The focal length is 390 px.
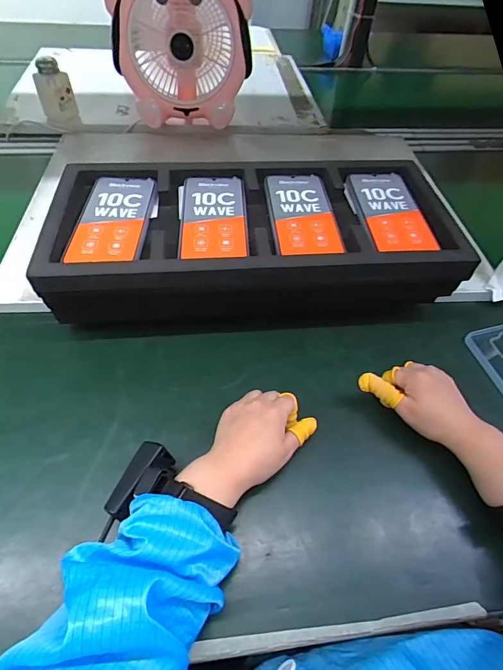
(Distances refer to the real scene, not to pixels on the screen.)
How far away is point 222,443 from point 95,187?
362mm

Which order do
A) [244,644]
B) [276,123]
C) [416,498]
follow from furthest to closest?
[276,123], [416,498], [244,644]

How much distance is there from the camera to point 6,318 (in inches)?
19.79

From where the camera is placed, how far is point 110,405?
1.438 feet

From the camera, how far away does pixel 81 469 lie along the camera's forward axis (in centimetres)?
39.7

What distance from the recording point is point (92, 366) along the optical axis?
1.525ft

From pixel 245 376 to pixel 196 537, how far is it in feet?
0.68

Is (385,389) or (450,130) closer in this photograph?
(385,389)

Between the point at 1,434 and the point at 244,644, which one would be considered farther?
the point at 1,434

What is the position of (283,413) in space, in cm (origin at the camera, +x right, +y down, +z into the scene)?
(3.2, 7.8, 39.2)

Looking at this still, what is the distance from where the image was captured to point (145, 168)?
52.5cm

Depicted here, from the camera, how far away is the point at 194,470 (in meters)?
0.35

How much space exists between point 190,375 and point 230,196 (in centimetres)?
23.5

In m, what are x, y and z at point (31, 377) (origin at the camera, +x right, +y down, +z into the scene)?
(-0.255, 0.049, 0.454)

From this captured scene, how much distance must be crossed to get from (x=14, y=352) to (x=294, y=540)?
0.39 metres

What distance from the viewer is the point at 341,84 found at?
1.19 metres

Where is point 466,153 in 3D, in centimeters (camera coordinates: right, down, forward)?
(45.0, -38.1, 82.3)

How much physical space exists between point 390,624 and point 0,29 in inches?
70.59

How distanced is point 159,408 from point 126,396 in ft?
0.14

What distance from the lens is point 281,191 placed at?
1.690 feet

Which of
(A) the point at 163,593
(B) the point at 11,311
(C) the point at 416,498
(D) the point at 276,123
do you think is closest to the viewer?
(A) the point at 163,593

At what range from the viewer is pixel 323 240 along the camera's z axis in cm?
45.8

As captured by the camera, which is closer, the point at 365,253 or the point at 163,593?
the point at 163,593
